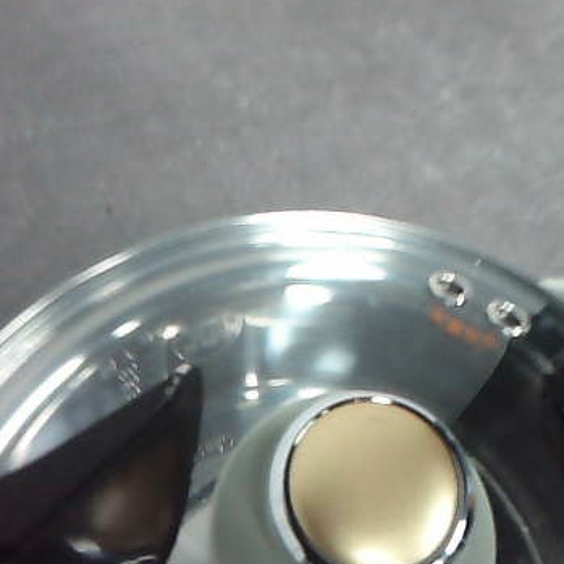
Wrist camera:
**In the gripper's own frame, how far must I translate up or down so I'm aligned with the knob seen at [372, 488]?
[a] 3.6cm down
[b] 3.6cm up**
a

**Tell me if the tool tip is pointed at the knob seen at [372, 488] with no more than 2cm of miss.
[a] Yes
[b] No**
b

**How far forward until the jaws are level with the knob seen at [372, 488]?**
1.7cm

